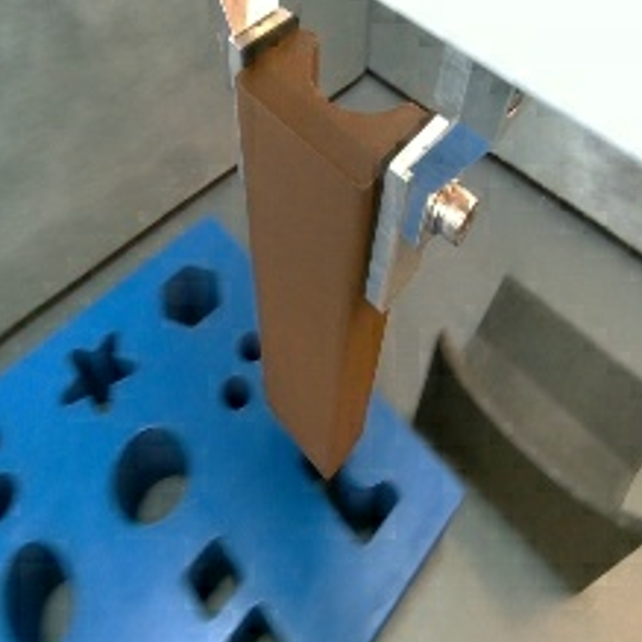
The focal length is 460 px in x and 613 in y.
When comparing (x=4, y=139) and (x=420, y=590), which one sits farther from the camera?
(x=4, y=139)

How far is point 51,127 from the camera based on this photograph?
1.136 feet

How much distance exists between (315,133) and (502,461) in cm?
21.2

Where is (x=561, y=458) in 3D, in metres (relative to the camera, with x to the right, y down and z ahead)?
(0.157, 0.068, 0.311)

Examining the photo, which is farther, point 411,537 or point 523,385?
point 523,385

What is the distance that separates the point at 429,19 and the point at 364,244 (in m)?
0.054

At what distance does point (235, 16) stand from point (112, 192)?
292 millimetres

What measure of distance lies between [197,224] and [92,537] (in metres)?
0.188

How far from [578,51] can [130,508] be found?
27.7 centimetres

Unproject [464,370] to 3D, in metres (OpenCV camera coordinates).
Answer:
(0.083, 0.022, 0.273)

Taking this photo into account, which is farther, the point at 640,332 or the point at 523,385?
the point at 640,332

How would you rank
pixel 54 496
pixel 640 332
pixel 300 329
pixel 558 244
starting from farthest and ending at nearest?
pixel 558 244 > pixel 640 332 > pixel 54 496 > pixel 300 329

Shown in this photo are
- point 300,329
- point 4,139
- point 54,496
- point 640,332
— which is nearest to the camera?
point 300,329

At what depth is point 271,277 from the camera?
0.556 feet

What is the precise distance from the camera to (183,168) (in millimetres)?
412

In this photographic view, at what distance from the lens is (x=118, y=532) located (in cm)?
23.1

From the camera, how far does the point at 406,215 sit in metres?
0.117

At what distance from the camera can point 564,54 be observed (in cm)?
6.7

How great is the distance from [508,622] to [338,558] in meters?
0.111

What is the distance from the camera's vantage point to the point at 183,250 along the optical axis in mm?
335

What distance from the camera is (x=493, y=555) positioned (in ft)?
0.934

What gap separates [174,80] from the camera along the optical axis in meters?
0.400

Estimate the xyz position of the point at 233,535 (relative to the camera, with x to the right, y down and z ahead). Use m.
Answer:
(-0.045, 0.082, 0.233)
